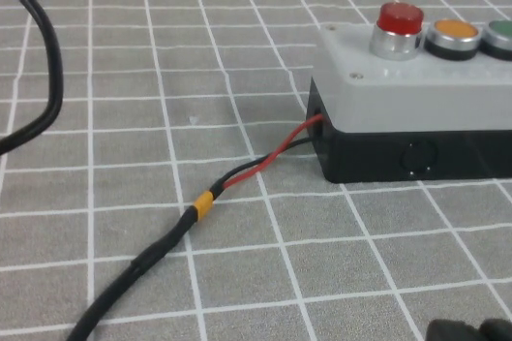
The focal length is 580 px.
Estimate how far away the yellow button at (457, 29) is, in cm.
31.6
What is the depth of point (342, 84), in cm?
31.5
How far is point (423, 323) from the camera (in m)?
0.274
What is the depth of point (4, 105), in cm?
39.7
